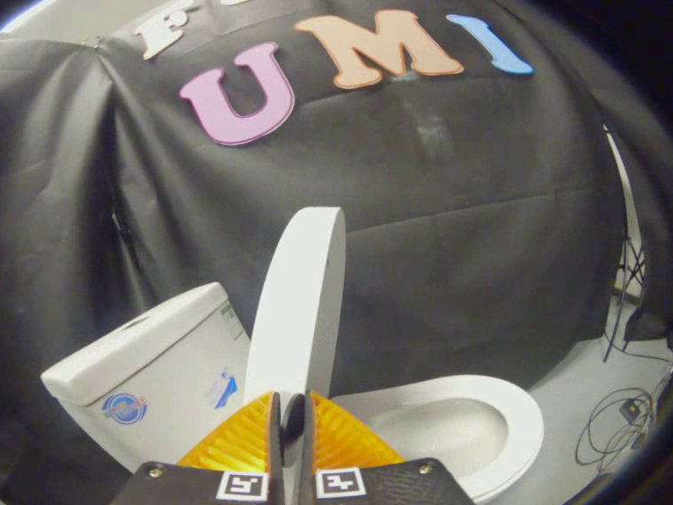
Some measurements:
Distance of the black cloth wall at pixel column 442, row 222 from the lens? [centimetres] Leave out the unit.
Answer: 52.4
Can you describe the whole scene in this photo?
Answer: A gripper with orange fingers is in front of a white toilet, close to its raised lid. Behind it hangs a wrinkled black sheet with large colourful letters on it. Some loose cables lie on the pale floor at the right.
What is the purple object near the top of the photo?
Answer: A letter U
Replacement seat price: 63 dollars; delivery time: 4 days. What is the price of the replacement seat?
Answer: The replacement seat costs 63 dollars.
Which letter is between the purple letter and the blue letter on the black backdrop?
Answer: The orange letter M is between them.
